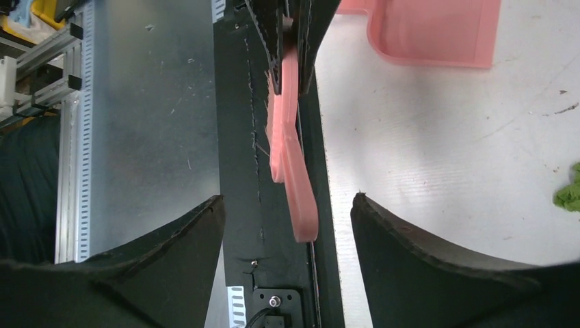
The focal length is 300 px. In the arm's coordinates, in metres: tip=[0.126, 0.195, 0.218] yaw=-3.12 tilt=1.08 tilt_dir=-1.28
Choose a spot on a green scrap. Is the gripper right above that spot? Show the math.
Green scrap: at (566, 197)
Spot straight below the gripper: (287, 201)
Error right in the picture ~ 0.165 m
Error up in the picture ~ 0.003 m
Picture right, in the arm's axes = (cos(yaw), sin(yaw)) = (cos(-3.12), sin(-3.12)) = (-1.000, -0.022)
Picture up, in the arm's axes = (-sin(yaw), cos(yaw)) = (0.022, -1.000)
Move = error right * picture right + error up * picture up = 0.165 * (-1.000, -0.022) + 0.003 * (0.022, -1.000) = (-0.165, -0.007) m
New position = tip + move = (0.126, 0.195) + (-0.165, -0.007) = (-0.039, 0.188) m
Length of the move = sqrt((-0.165)**2 + (-0.007)**2) = 0.165 m
Lined up (within 0.02 m)? 0.165 >= 0.02, so no
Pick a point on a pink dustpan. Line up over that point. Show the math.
Pink dustpan: at (423, 32)
Spot straight below the gripper: (287, 201)
Error right in the picture ~ 0.064 m
Error up in the picture ~ 0.188 m
Picture right, in the arm's axes = (cos(yaw), sin(yaw)) = (cos(-3.12), sin(-3.12)) = (-1.000, -0.022)
Picture up, in the arm's axes = (-sin(yaw), cos(yaw)) = (0.022, -1.000)
Move = error right * picture right + error up * picture up = 0.064 * (-1.000, -0.022) + 0.188 * (0.022, -1.000) = (-0.060, -0.189) m
New position = tip + move = (0.126, 0.195) + (-0.060, -0.189) = (0.066, 0.006) m
Length of the move = sqrt((-0.060)**2 + (-0.189)**2) = 0.198 m
Lined up already (within 0.02 m)? 0.198 >= 0.02, so no
